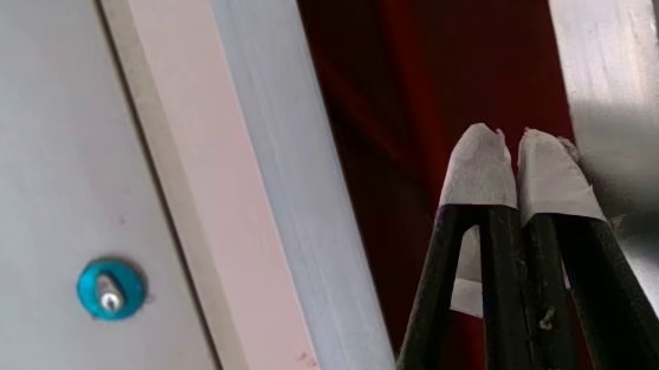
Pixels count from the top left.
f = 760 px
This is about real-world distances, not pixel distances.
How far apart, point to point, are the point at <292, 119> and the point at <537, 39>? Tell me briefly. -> They're about 8.8 in apart.
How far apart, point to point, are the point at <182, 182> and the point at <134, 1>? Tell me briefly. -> They're about 5.4 in apart.
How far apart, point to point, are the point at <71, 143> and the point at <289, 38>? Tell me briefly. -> They're about 11.9 in apart.
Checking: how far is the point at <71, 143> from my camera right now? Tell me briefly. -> The depth is 23.7 in.
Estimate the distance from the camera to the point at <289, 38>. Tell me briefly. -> That's 14.0 in.
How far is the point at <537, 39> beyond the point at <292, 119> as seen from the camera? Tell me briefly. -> The point at <537, 39> sits 5.6 in further back.
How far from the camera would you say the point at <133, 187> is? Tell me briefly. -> It's about 23.9 in away.
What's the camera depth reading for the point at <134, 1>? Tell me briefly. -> 21.4 in from the camera.
